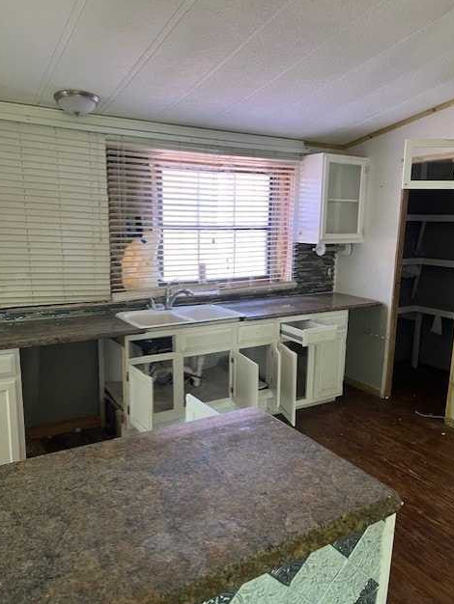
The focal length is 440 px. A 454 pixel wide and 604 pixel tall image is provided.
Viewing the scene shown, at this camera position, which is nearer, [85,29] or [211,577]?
[211,577]

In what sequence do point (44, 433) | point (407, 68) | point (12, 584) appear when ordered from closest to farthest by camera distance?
point (12, 584), point (407, 68), point (44, 433)

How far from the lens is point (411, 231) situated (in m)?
4.55

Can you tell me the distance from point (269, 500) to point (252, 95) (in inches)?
95.9

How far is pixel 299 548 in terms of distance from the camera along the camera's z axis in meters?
0.79

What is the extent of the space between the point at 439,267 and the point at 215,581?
447 cm

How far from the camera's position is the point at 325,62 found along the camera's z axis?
7.71ft

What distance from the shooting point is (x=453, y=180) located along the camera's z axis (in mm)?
2997

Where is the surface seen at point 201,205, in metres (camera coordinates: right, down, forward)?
(-0.19, -0.72, 3.31)

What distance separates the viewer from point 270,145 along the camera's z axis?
11.6ft

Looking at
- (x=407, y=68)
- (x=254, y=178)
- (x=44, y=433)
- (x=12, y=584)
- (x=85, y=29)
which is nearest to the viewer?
(x=12, y=584)

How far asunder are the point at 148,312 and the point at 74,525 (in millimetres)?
2305

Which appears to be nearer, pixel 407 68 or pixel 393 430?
pixel 407 68

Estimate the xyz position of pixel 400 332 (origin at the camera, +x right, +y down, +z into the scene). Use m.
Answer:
(1.86, 0.33, 4.76)

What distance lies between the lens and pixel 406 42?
2.25 m

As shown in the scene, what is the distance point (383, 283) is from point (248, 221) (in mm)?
1237

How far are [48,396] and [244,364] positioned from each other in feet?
4.39

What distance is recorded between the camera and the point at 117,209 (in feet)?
9.82

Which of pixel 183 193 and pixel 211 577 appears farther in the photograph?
pixel 183 193

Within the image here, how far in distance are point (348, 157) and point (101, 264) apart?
214cm

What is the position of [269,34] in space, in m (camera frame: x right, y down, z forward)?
(0.20, -1.22, 2.02)

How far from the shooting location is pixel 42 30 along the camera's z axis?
181cm

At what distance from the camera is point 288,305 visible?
11.5 ft
